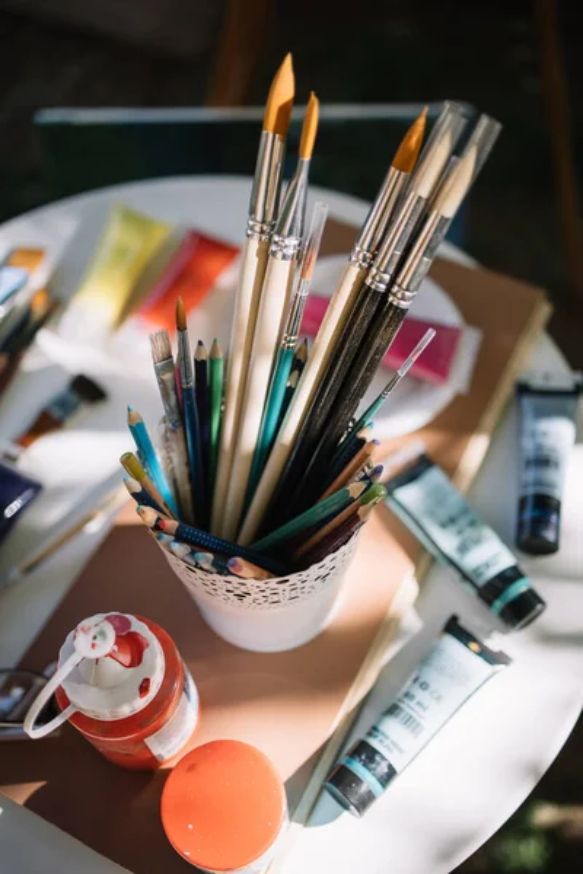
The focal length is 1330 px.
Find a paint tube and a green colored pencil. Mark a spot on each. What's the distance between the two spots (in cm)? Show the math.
Paint tube: at (414, 717), depth ≈ 78.3 cm
Green colored pencil: at (214, 407), depth ≈ 74.4 cm
Offset in the image plane ≈ 21.6 cm
Depth offset = 78.3 − 74.4 = 3.9 cm
Straight-line distance = √(offset in the image plane² + depth offset²) = √(21.6² + 3.9²) = 21.9 cm
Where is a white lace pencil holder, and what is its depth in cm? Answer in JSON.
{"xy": [268, 602], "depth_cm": 71.9}
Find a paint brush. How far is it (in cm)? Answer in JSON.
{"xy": [251, 268], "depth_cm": 68.7}
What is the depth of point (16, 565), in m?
0.873
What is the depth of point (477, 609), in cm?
84.2
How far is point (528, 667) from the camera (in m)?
0.819
